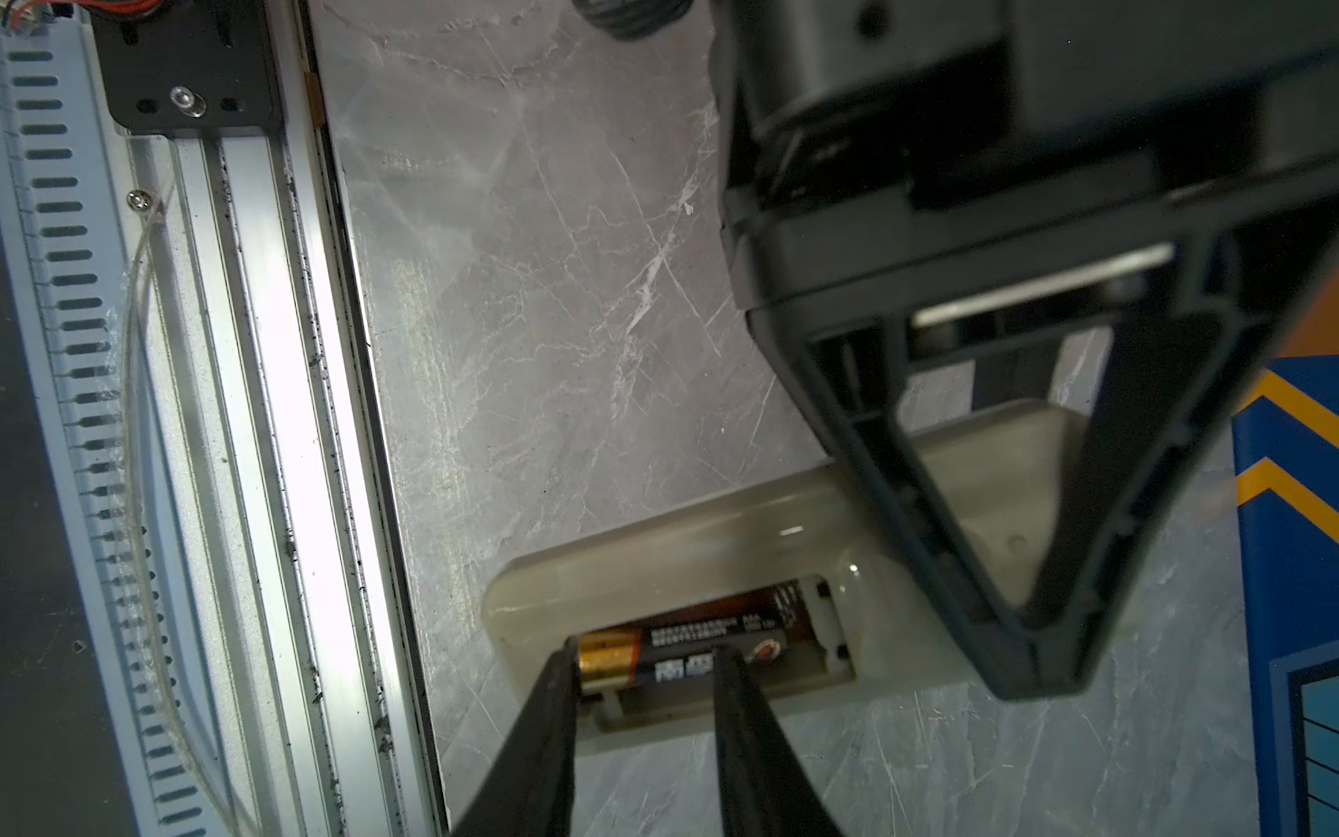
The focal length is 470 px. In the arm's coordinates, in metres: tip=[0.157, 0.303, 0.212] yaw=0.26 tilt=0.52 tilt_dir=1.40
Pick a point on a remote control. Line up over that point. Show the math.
Remote control: pixel (653, 572)
Where the gripper would land: (642, 661)
Offset right in the picture ≈ 0.003 m
Offset up in the picture ≈ 0.018 m
Picture right, in the arm's axes = (cos(yaw), sin(yaw)) = (cos(0.26), sin(0.26)) = (0.966, 0.257)
Picture up, in the arm's axes = (-sin(yaw), cos(yaw)) = (-0.257, 0.966)
Move = offset right * picture right + offset up * picture up = 0.003 * (0.966, 0.257) + 0.018 * (-0.257, 0.966) = (-0.002, 0.018) m
Target = tip + move = (0.157, 0.303) + (-0.002, 0.018) = (0.155, 0.321) m
Length of the move = sqrt((-0.002)^2 + 0.018^2) = 0.018 m
Lined up to begin with (within 0.02 m)? 0.018 < 0.02, so yes
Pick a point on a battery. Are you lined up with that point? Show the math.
Battery: pixel (681, 642)
Where the gripper would land: (642, 661)
Offset right in the picture ≈ 0.008 m
Offset up in the picture ≈ 0.004 m
Picture right, in the arm's axes = (cos(yaw), sin(yaw)) = (cos(0.26), sin(0.26)) = (0.966, 0.257)
Picture up, in the arm's axes = (-sin(yaw), cos(yaw)) = (-0.257, 0.966)
Move = offset right * picture right + offset up * picture up = 0.008 * (0.966, 0.257) + 0.004 * (-0.257, 0.966) = (0.007, 0.006) m
Target = tip + move = (0.157, 0.303) + (0.007, 0.006) = (0.164, 0.309) m
Length of the move = sqrt(0.007^2 + 0.006^2) = 0.009 m
Lined up (within 0.02 m)? 0.009 < 0.02, so yes
